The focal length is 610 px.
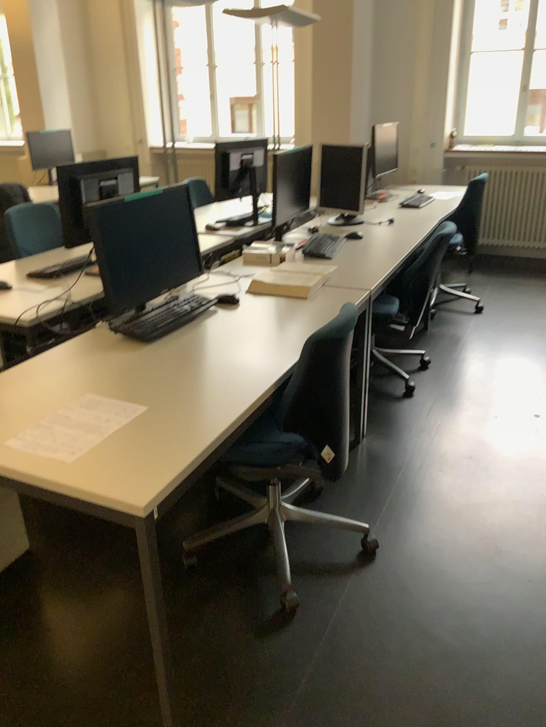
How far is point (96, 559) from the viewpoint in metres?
2.16

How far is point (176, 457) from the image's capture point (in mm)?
1421

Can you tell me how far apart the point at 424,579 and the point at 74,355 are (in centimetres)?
139

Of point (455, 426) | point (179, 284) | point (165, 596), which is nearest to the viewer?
point (165, 596)

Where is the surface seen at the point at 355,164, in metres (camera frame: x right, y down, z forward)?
(0.54, -1.25, 3.95)

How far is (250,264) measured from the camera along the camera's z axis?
317 centimetres

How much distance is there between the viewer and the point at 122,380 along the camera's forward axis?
1.85 m

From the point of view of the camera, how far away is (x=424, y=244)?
3439mm

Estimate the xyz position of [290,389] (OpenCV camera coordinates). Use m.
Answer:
(0.05, 0.10, 1.78)

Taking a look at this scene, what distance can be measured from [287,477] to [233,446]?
0.21 meters

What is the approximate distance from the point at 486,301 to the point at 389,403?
80.0 inches

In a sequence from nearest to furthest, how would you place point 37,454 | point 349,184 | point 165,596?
1. point 37,454
2. point 165,596
3. point 349,184

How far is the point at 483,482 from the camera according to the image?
8.32ft

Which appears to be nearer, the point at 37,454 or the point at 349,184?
the point at 37,454

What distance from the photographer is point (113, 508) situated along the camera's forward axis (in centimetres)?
127

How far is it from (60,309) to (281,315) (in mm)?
965

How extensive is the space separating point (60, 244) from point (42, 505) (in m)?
1.87

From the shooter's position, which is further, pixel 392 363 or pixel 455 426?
pixel 392 363

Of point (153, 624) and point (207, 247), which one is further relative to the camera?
point (207, 247)

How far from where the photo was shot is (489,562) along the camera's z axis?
209cm

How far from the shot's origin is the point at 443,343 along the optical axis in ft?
13.3

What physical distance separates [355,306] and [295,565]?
3.27ft

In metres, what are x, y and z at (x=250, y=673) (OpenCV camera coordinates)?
(-0.06, 0.90, 1.72)
